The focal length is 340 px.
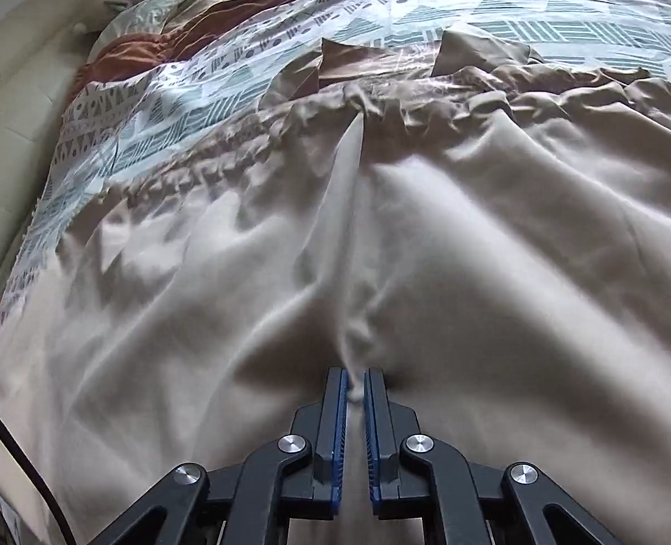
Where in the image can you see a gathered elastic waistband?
[414, 105]

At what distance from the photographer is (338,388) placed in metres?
0.106

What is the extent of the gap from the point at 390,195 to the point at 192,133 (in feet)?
0.989

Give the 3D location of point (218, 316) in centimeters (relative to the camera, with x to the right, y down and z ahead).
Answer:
(-5.1, 1.8, 14.9)

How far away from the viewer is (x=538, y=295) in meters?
0.099

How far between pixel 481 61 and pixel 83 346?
1.054 feet

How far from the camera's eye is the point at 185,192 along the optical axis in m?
0.233

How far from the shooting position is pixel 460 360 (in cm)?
10.5

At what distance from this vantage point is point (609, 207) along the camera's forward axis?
0.099m

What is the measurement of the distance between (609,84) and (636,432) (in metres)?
0.174

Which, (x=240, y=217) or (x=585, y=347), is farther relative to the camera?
(x=240, y=217)

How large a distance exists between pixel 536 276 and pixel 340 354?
0.236 feet

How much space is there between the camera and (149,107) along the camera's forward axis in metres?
0.484

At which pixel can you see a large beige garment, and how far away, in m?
(470, 249), 0.117 m

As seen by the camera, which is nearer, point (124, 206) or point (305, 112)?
point (305, 112)

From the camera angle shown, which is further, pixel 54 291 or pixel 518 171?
pixel 54 291

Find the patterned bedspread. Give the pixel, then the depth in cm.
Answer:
(581, 37), 20.6 cm

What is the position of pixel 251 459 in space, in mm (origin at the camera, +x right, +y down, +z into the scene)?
(-20, 43, 73)

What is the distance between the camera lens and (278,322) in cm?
13.0

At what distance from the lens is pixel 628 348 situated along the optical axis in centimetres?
7.7
